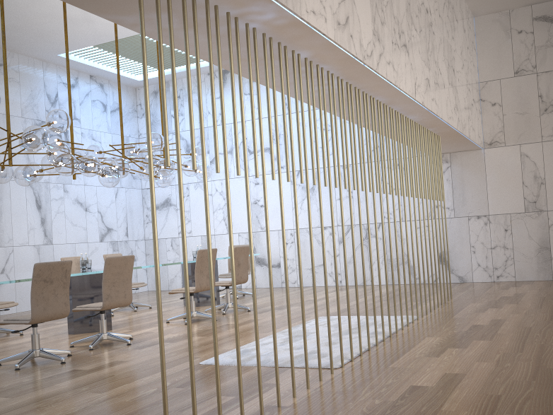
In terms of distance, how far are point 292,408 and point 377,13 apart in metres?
3.68

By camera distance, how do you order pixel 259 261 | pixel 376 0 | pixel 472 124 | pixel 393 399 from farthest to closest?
pixel 259 261 → pixel 472 124 → pixel 376 0 → pixel 393 399

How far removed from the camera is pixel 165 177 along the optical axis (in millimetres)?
9413

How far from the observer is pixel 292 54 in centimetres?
465

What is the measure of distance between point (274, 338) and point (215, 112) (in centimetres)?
149

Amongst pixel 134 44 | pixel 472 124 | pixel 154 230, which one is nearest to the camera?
pixel 154 230

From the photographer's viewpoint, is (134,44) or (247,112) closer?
(134,44)

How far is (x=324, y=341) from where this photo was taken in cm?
626

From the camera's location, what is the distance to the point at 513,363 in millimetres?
4849

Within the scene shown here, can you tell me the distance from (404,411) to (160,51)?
2470 millimetres

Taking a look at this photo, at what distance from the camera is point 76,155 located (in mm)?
8437

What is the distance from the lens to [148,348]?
6.61 meters

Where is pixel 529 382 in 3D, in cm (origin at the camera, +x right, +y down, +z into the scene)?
(169, 118, 422)

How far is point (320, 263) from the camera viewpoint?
1327cm

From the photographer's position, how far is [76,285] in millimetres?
8122

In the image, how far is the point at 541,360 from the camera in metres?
4.86

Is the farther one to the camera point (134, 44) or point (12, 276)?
point (134, 44)

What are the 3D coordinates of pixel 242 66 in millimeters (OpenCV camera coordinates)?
(-282, -1154, 5166)

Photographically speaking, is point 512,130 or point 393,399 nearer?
point 393,399

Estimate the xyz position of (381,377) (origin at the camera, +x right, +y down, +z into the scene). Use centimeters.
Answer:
(78, 126, 464)

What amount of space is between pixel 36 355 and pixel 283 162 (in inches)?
328

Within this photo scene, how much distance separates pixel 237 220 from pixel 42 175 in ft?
20.9

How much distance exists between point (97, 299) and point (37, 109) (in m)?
5.88
